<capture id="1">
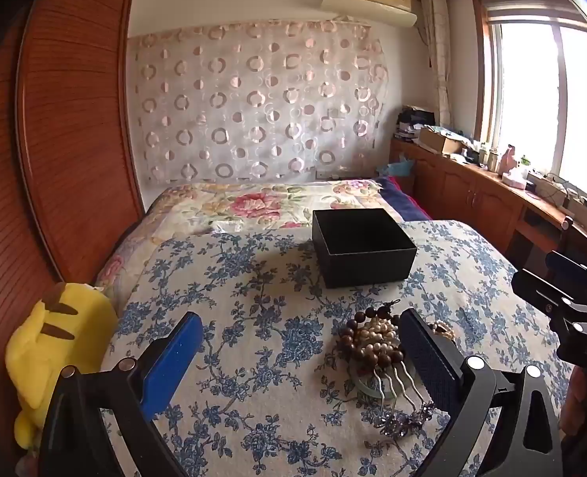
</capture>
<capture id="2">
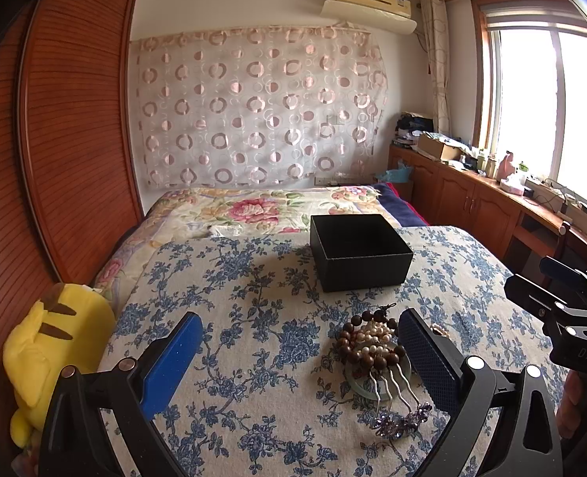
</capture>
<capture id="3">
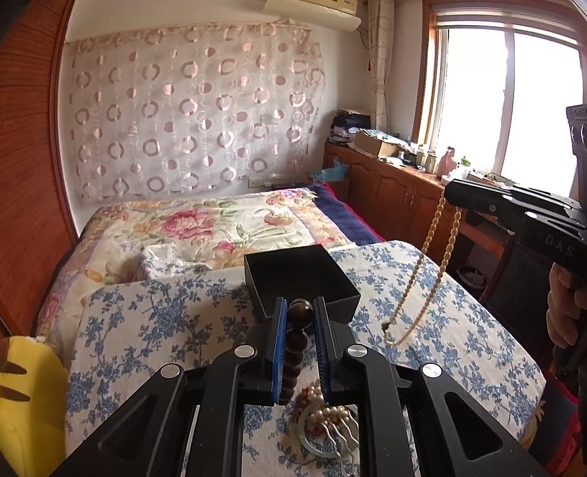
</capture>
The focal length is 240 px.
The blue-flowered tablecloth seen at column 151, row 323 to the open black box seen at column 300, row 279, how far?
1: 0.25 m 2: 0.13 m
1
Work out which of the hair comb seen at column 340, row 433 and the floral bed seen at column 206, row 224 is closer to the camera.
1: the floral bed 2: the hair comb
2
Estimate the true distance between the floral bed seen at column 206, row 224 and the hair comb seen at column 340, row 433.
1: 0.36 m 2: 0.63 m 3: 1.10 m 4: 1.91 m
3
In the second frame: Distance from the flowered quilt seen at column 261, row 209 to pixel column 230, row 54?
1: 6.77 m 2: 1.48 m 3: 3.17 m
2
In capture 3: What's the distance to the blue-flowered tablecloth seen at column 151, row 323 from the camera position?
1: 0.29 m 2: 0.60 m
1
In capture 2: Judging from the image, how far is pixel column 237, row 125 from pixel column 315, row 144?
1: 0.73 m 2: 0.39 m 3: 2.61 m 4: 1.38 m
1
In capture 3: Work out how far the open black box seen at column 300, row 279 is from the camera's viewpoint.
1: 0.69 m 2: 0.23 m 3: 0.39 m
3
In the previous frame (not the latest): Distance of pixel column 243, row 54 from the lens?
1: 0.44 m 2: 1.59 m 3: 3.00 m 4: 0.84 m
2
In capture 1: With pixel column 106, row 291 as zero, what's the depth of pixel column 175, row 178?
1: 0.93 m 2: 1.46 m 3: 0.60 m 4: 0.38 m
2
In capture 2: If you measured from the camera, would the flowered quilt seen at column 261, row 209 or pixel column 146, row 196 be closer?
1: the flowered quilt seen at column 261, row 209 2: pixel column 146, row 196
1
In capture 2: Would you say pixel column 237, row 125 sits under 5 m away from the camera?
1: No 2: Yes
2
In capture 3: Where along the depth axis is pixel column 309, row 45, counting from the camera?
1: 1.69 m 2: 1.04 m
1
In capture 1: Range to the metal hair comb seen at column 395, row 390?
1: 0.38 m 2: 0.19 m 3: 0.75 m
2
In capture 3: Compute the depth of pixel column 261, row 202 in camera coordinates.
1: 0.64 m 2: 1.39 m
2
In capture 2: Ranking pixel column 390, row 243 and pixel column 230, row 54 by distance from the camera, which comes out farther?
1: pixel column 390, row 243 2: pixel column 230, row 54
2
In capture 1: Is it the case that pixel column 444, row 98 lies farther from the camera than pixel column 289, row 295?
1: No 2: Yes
2
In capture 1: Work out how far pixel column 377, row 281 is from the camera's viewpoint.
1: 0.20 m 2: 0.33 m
2
